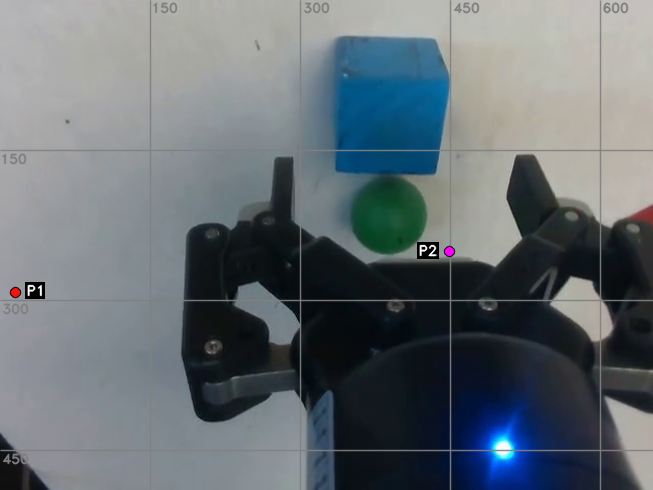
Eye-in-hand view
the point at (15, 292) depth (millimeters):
416
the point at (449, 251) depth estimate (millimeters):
395
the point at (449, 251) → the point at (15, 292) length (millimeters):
287
